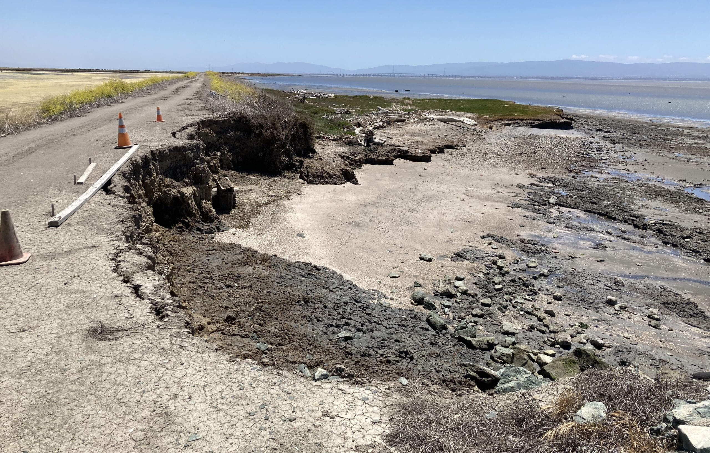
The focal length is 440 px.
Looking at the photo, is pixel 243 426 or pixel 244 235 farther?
pixel 244 235

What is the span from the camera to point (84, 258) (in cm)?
572

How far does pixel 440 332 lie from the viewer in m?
7.23

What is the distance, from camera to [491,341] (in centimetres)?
691

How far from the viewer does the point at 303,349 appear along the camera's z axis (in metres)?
5.79

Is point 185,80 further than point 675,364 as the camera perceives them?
Yes

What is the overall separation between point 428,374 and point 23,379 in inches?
166

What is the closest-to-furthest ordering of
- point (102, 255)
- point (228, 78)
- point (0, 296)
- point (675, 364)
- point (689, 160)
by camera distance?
point (0, 296), point (102, 255), point (675, 364), point (689, 160), point (228, 78)

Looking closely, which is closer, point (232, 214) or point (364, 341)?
point (364, 341)

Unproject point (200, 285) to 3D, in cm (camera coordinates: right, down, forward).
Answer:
(-266, 101, 753)

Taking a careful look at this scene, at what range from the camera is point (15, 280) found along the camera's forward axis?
16.7 feet

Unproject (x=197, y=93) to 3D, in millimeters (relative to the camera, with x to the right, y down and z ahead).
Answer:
(-9691, -8182, 26828)

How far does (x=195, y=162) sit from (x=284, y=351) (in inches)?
309

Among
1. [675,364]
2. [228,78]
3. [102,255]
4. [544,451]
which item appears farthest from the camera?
[228,78]

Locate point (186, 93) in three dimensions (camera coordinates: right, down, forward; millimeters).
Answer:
(-10393, -8191, 26969)

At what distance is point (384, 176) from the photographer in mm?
19312

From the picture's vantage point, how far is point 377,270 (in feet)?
32.8

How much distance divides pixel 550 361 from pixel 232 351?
4.59 m

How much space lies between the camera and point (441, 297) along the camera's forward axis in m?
8.92

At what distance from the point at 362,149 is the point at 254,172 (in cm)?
759

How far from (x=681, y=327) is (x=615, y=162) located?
750 inches

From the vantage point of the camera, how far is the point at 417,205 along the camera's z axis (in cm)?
1538

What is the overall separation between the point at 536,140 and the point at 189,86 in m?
27.8
